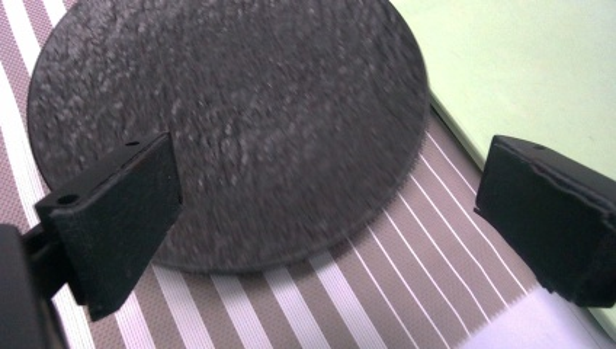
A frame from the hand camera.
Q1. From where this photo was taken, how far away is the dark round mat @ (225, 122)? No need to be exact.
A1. 7 in

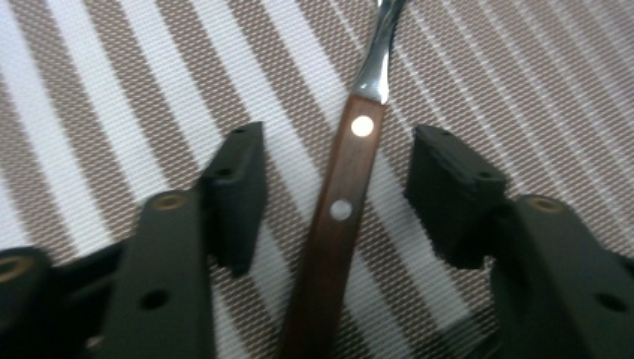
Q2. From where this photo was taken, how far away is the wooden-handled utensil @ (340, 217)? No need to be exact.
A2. 4 in

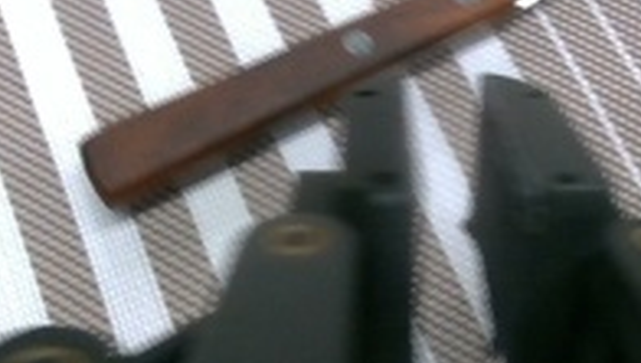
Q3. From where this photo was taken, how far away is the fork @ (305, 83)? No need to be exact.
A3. 6 in

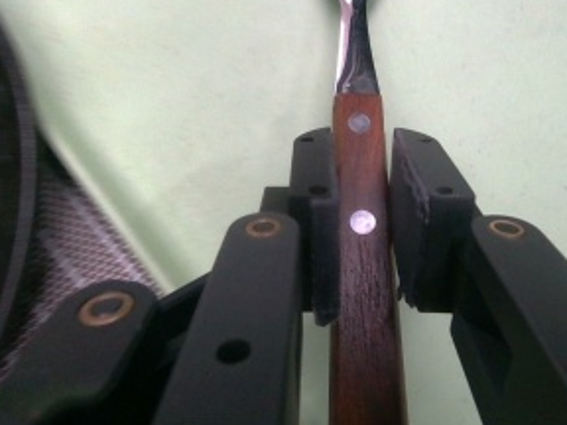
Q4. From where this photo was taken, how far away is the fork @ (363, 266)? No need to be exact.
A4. 4 in

